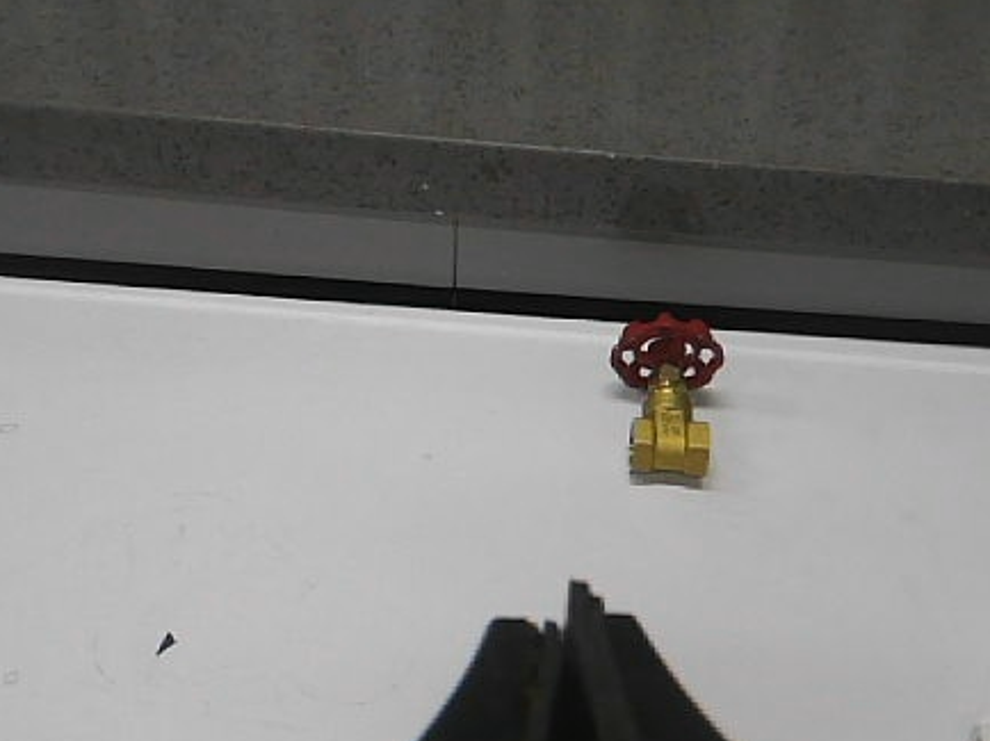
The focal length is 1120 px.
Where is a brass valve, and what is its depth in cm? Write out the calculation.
Location: (664, 356)
Endpoints: (657, 470), (670, 315)
Apparent size = sqrt((670 - 657)**2 + (470 - 315)**2) = 156 px
Actual size ~ 7.3 cm
Distance = focal length * actual size / apparent size = 1120 * 7.3 / 156 = 52.4 cm
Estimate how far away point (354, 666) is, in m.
0.41
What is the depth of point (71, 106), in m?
0.52
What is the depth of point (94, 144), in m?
0.53
